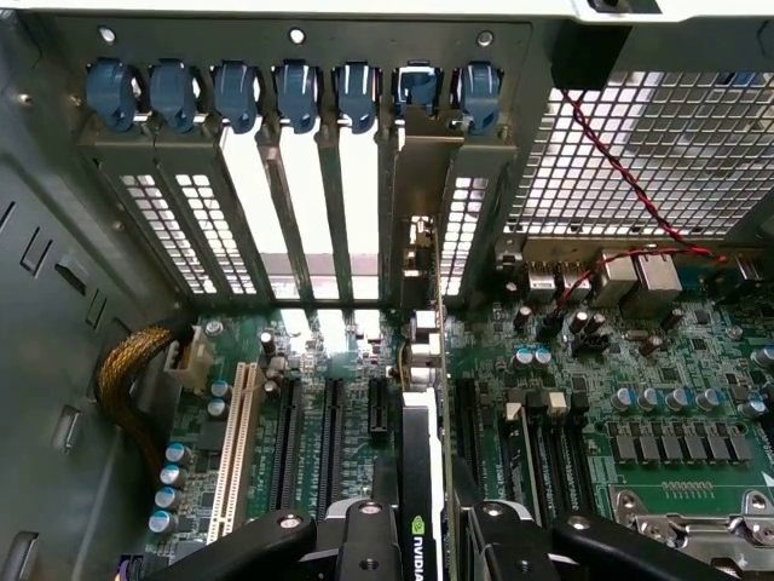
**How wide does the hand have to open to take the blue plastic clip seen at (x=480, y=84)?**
1.2 centimetres

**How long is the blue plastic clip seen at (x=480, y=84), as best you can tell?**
2.2 centimetres

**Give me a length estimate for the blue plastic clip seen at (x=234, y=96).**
2.2 centimetres

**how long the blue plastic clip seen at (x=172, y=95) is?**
2.1 centimetres

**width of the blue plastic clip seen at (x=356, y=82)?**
1.1 centimetres

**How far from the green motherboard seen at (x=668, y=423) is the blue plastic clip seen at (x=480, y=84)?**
17.8 centimetres

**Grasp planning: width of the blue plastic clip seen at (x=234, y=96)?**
1.3 centimetres

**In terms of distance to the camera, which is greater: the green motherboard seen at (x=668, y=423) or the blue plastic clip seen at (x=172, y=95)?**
the green motherboard

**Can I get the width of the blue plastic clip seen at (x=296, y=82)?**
1.3 centimetres

